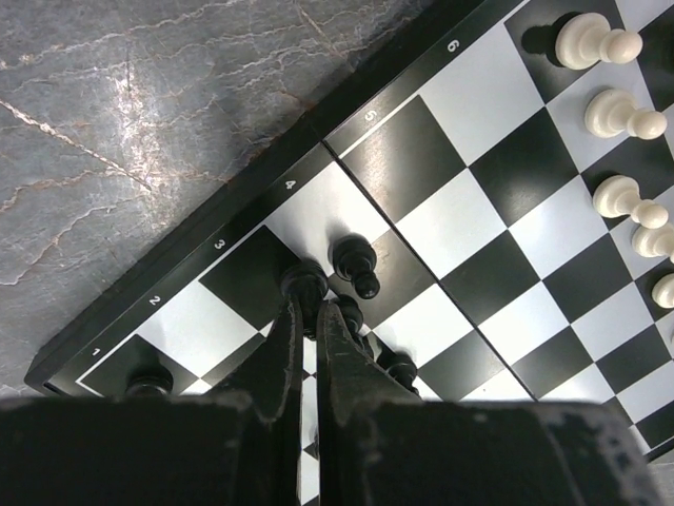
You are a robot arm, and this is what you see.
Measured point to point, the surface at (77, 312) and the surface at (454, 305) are 0.15m apart.
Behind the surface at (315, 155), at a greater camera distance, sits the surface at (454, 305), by 0.04m.
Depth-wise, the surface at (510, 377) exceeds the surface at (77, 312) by 0.04m.
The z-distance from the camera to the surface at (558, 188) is 0.17m.
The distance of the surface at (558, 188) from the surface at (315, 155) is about 0.09m.
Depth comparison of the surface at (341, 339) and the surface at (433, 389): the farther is the surface at (433, 389).
